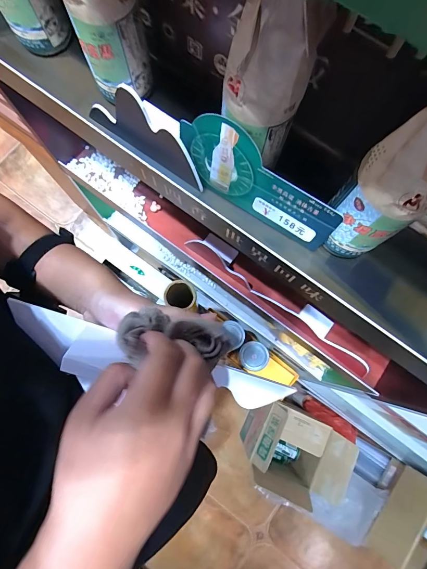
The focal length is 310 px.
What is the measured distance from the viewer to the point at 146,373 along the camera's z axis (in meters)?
0.226

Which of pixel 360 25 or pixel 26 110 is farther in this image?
pixel 26 110

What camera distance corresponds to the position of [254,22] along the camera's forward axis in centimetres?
22.3

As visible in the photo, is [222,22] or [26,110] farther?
[26,110]

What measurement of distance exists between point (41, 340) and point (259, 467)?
3.018ft

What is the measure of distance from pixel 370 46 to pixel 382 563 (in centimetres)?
172.9

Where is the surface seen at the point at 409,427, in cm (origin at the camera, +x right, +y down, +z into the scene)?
(54.4, 39.8, 87.3)

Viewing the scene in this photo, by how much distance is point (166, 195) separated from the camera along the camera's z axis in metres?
0.431

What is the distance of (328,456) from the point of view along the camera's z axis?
101.4 cm

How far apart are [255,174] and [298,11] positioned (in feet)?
0.470

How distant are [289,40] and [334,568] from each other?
5.684 ft

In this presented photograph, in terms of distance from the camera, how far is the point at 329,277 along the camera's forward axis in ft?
1.258

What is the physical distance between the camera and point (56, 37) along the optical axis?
41.8 cm

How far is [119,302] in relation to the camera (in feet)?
0.964

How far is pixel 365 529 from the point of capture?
3.761 ft

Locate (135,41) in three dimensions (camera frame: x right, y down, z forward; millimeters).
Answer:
(-85, -266, 344)

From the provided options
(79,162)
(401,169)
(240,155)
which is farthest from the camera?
(79,162)

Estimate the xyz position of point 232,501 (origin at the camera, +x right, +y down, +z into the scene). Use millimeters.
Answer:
(80, 918, 1329)

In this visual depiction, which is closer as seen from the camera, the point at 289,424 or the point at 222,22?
the point at 222,22

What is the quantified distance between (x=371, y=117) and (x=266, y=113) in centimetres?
12.5

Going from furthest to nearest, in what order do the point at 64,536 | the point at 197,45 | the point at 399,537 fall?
1. the point at 399,537
2. the point at 197,45
3. the point at 64,536

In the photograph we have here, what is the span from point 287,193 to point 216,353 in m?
0.179

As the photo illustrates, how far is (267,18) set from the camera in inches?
8.45
